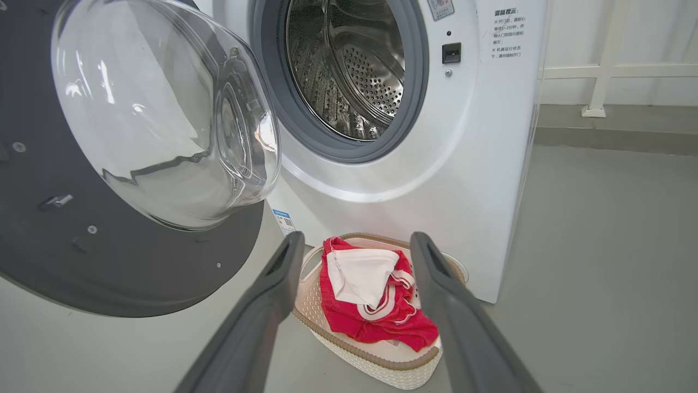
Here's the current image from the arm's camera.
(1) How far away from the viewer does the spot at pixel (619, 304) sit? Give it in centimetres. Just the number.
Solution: 50.1
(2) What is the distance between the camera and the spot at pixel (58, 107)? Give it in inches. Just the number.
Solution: 8.2
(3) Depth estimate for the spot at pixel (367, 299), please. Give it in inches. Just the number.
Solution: 20.4
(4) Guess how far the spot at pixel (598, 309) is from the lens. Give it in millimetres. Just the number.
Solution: 503
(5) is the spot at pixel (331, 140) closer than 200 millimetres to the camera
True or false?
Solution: False.
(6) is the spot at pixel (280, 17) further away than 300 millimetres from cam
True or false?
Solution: True.
